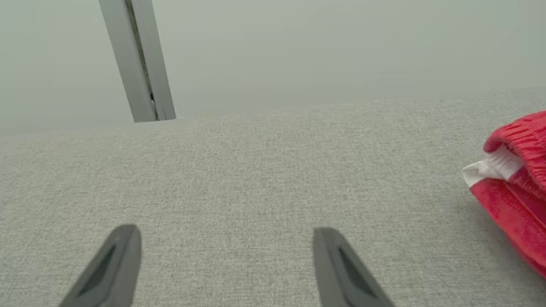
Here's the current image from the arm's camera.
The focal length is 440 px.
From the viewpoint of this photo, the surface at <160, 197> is 30 centimeters away.
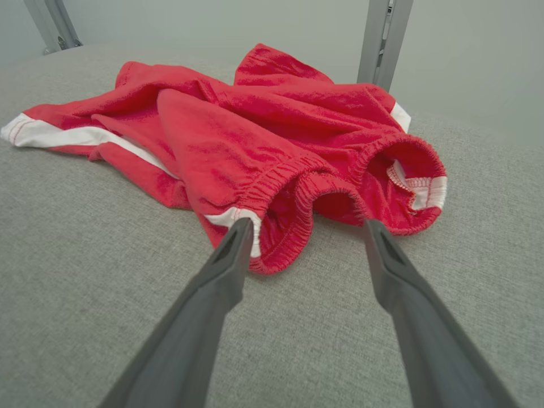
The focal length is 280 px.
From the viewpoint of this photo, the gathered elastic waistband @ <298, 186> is 16 centimeters away.
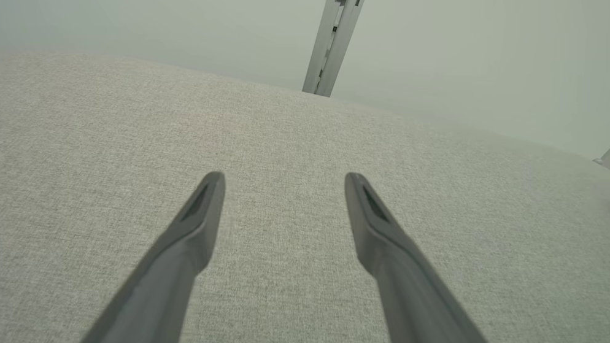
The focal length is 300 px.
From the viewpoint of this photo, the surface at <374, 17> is 67 centimeters away.
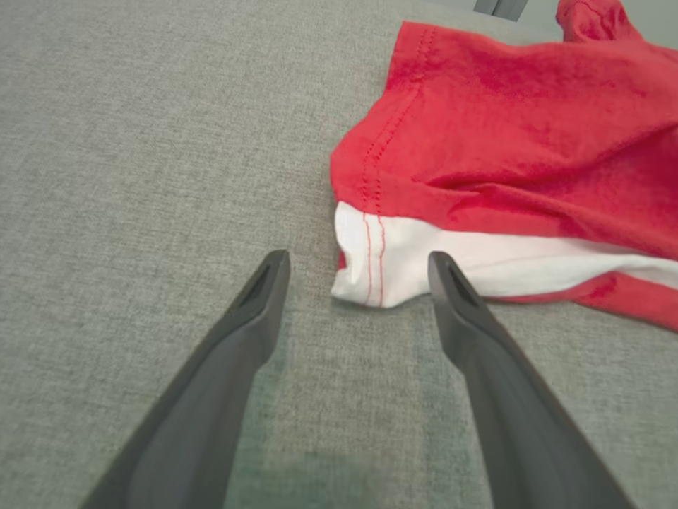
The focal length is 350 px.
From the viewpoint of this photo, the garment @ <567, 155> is 13 centimeters away.
